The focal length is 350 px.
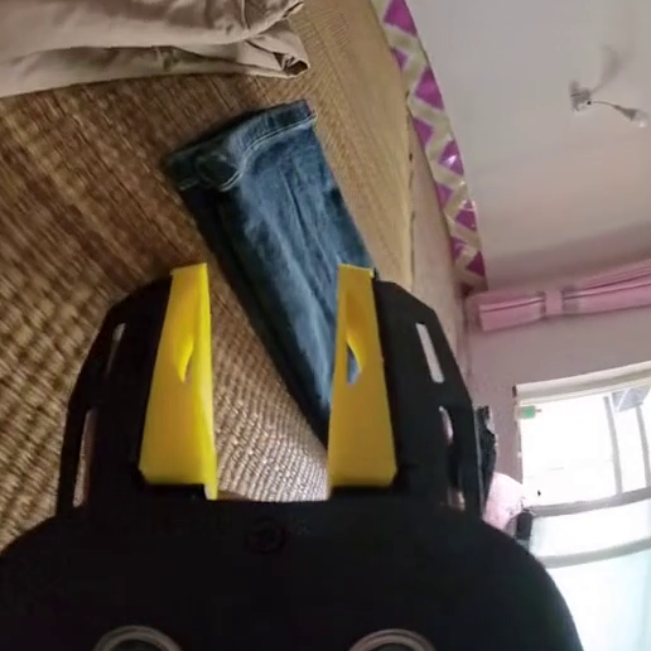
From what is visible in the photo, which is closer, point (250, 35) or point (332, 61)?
point (250, 35)

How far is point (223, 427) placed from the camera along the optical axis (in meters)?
0.241

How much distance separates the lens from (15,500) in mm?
112

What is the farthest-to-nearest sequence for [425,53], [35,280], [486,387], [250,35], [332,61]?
[486,387] > [425,53] > [332,61] > [250,35] > [35,280]

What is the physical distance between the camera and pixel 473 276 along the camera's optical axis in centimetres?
306.4

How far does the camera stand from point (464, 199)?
2484mm

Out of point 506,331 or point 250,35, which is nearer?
point 250,35

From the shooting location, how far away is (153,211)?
198 millimetres

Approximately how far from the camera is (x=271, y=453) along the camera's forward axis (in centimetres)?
28.8

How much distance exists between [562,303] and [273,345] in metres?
3.046

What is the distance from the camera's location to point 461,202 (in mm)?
2507

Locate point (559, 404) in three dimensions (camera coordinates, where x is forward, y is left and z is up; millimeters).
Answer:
(2495, -1847, -681)

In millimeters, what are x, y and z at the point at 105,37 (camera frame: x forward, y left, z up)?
(117, 111, 144)

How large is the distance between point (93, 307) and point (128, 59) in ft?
0.536

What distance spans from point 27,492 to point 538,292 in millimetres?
3227

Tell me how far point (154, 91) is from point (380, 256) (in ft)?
1.610

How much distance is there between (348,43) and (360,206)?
1.836 feet

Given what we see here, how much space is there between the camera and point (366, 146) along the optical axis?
68.4 cm

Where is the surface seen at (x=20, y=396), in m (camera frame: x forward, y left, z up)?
(0.122, 0.134, -0.039)

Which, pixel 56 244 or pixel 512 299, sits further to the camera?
pixel 512 299

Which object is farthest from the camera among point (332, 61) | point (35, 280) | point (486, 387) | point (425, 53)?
point (486, 387)

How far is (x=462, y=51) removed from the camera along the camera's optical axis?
161.8cm

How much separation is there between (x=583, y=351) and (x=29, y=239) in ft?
10.527
